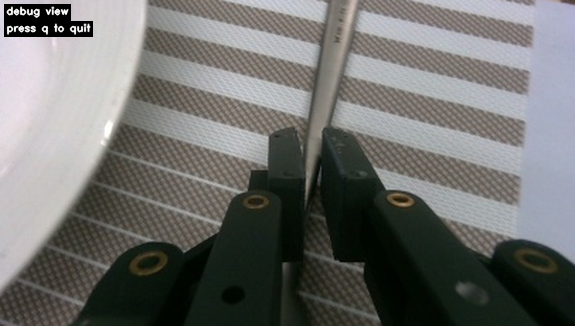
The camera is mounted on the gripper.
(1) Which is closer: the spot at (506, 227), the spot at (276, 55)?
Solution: The spot at (506, 227).
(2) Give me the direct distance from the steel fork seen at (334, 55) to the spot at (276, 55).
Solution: 0.9 in.
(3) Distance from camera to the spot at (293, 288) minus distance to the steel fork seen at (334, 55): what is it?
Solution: -1.0 in.
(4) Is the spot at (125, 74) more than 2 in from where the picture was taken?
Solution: Yes.
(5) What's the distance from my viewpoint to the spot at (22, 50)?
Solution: 4.8 in.
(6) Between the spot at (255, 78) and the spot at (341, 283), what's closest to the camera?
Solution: The spot at (341, 283).
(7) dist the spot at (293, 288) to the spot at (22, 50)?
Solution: 5.5 in.
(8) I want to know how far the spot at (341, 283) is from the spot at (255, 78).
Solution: 3.3 in.
